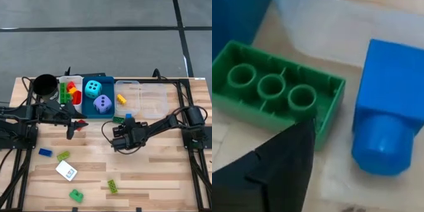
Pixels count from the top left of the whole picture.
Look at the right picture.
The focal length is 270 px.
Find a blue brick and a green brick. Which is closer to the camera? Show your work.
Blue brick: at (389, 111), depth ≈ 11.3 cm
Green brick: at (271, 91), depth ≈ 13.4 cm
Comparison: 11.3 < 13.4
Answer: blue brick
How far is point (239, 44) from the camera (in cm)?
13.6
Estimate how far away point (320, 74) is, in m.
0.131
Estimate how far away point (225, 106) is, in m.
0.132
